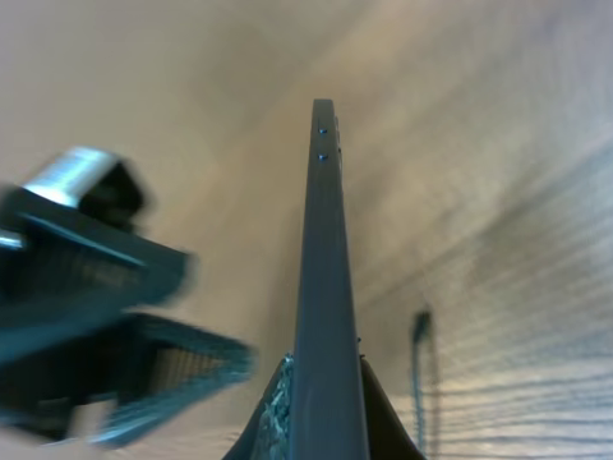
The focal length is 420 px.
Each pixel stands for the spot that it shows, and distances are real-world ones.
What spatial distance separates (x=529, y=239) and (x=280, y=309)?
276 millimetres

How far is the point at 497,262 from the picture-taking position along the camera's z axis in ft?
0.908

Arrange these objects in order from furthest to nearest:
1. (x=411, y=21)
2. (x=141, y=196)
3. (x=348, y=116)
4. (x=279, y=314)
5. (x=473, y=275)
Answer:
(x=279, y=314) > (x=348, y=116) > (x=411, y=21) > (x=473, y=275) > (x=141, y=196)

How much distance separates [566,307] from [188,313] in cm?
52.2

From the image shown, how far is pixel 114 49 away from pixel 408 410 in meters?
0.458

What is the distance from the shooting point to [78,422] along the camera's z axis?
0.680 feet

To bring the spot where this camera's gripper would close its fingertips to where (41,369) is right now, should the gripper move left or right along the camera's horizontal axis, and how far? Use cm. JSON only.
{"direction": "left", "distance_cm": 11.4}

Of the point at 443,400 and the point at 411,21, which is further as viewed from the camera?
the point at 411,21

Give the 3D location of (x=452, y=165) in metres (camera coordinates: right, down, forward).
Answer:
(0.114, -0.050, 0.315)

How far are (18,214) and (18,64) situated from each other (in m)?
0.402

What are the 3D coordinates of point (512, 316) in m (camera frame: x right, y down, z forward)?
(0.136, 0.057, 0.263)

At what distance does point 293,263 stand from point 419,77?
8.91 inches

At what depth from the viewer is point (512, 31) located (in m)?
0.291

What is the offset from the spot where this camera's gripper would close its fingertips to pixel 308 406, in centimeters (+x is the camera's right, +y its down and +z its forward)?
(-0.7, -0.7, -3.1)

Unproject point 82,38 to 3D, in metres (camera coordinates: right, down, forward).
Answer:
(-0.228, -0.196, 0.439)

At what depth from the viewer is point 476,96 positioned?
1.006ft

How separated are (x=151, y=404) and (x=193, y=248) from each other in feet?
1.524

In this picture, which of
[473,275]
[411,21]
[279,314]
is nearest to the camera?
[473,275]

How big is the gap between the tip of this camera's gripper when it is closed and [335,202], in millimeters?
44

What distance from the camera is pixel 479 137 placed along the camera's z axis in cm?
30.1

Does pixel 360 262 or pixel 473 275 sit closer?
pixel 473 275

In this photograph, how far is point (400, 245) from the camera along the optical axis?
344 millimetres

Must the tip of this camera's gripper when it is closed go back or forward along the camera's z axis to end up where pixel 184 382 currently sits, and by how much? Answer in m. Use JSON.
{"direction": "forward", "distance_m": 0.112}

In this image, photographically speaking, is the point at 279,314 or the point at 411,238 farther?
the point at 279,314

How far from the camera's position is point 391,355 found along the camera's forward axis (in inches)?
13.19

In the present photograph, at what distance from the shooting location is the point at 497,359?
0.267 metres

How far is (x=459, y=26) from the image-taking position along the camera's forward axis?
328 millimetres
